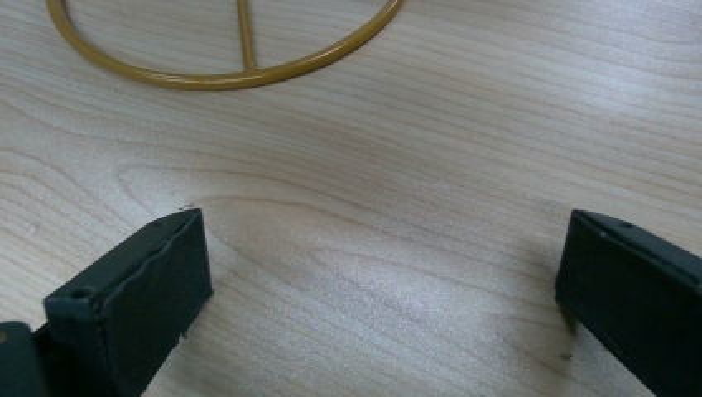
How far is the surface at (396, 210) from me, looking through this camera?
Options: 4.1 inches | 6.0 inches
4.1 inches
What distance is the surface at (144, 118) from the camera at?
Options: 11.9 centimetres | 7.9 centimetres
11.9 centimetres
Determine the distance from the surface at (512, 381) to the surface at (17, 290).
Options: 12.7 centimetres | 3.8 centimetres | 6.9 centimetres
12.7 centimetres
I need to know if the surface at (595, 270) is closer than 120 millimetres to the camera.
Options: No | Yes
Yes
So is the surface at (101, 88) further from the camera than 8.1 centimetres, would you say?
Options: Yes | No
Yes
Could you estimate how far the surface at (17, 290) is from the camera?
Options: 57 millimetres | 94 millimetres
94 millimetres
